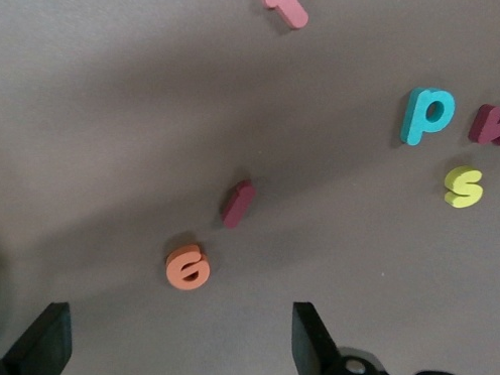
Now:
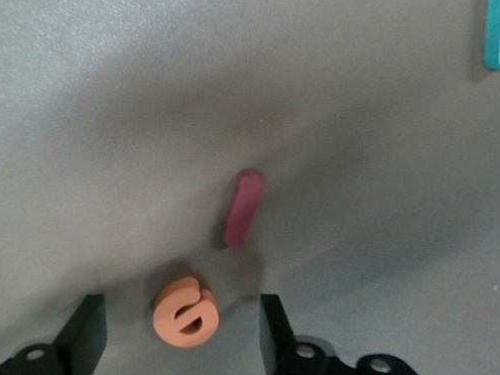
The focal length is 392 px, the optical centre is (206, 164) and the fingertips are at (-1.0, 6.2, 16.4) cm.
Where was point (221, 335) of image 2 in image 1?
[208, 284]
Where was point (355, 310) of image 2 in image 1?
[295, 279]
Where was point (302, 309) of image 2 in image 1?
[262, 274]
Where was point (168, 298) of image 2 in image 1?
[178, 257]
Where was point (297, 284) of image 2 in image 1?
[263, 258]
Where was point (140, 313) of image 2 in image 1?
[157, 264]
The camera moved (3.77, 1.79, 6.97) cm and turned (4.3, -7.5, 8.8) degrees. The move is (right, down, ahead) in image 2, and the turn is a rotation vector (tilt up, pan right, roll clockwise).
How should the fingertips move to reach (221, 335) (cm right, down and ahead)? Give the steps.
In image 1: (208, 284)
Lens distortion: small
With the camera's turn undone = (208, 284) rotated by (-4.3, 7.5, -8.8) degrees = (282, 313)
Disparity in x = 282 - 221 = 61 px
Pixels from centre = 282 - 206 = 76 px
Depth = (focal length × move right - pixels from centre × move ahead) / disparity = (392 × 3.77 - 76 × 6.97) / 61 = (1477.84 - 529.72) / 61 = 948.12 / 61 = 15.5 cm
Right of the camera = (x - centre x) × depth / focal length = (221 - 206) × 15.5 / 392 = 0.6 cm
Down from the camera = (y - centre y) × depth / focal length = (335 - 164) × 15.5 / 392 = 6.8 cm
Offset = (right, down, depth) - fingertips = (0.6, 6.8, 15.5) - (-1.0, 6.2, 16.4) = (1.6, 0.6, -0.9) cm
Between the fingers? yes
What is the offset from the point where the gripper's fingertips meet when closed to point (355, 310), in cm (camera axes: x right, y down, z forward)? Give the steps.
In image 1: (295, 279)
Lens distortion: small
With the camera's turn undone = (295, 279) rotated by (-4.3, 7.5, -8.8) degrees = (374, 297)
Disparity in x = 374 - 355 = 19 px
Pixels from centre = 374 - 206 = 168 px
Depth = (focal length × move right - pixels from centre × move ahead) / disparity = (392 × 3.77 - 168 × 6.97) / 19 = (1477.84 - 1170.96) / 19 = 306.88 / 19 = 16.2 cm
Right of the camera = (x - centre x) × depth / focal length = (355 - 206) × 16.2 / 392 = 6.2 cm
Down from the camera = (y - centre y) × depth / focal length = (310 - 164) × 16.2 / 392 = 6.0 cm
Offset = (right, down, depth) - fingertips = (6.2, 6.0, 16.2) - (-1.0, 6.2, 16.4) = (7.2, -0.2, -0.2) cm
Between the fingers? no
